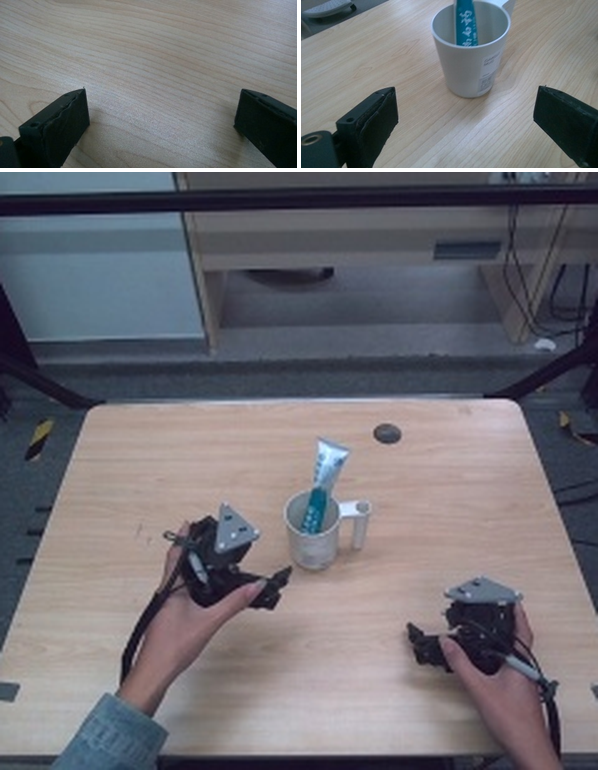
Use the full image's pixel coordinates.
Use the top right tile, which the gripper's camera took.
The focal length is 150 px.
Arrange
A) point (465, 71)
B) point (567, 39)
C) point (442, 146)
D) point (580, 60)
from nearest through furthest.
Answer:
1. point (465, 71)
2. point (442, 146)
3. point (580, 60)
4. point (567, 39)

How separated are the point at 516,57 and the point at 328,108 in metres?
0.30

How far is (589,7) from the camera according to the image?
29.4cm

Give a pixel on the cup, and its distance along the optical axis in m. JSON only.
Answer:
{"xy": [471, 52], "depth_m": 0.130}

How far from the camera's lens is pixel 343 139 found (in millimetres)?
58

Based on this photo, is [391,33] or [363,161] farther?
[391,33]

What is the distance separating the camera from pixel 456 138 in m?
0.18

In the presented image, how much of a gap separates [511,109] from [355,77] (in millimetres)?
247

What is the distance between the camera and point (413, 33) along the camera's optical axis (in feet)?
0.99

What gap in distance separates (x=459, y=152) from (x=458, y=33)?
13.0 cm

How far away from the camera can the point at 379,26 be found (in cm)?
32.7

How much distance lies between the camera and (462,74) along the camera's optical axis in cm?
16.1

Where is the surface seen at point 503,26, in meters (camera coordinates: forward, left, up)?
(0.152, -0.054, 0.058)

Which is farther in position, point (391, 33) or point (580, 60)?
point (391, 33)

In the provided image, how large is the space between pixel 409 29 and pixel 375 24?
8.7cm

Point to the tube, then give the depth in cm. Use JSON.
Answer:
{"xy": [464, 22], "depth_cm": 14.5}

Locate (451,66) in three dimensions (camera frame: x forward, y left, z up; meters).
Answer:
(0.156, -0.002, 0.018)

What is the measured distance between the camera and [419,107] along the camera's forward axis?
0.686 feet

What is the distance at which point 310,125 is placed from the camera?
0.21 metres
